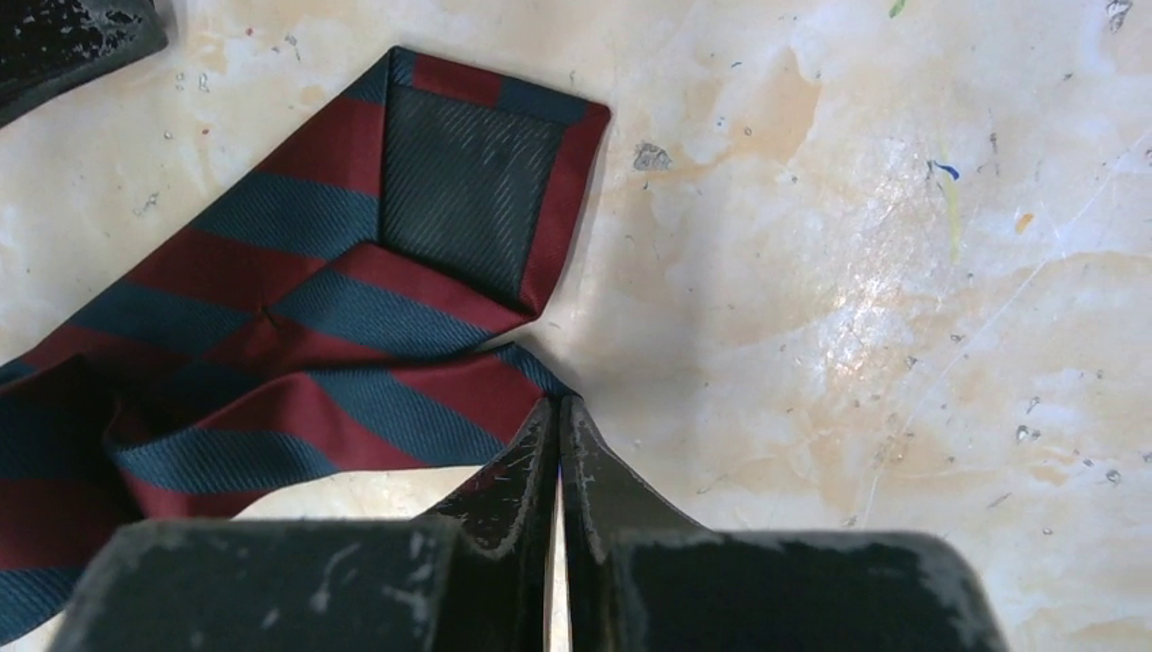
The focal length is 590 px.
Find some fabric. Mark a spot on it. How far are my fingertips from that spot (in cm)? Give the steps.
Where the fingertips would meet: at (560, 411), depth: about 14.9 cm
Fabric: at (273, 363), depth: about 16.2 cm
Forward = object depth - fingertip depth = 16.2 - 14.9 = 1.3 cm
Right of the fingertips: about -8.0 cm
Down from the fingertips: about -1.1 cm
Straight-line distance = sqrt(forward^2 + right^2 + down^2) = sqrt(1.3^2 + (-8.0)^2 + (-1.1)^2) = 8.2 cm
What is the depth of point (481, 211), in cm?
13.7
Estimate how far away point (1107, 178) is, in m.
0.11
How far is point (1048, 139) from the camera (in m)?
0.11
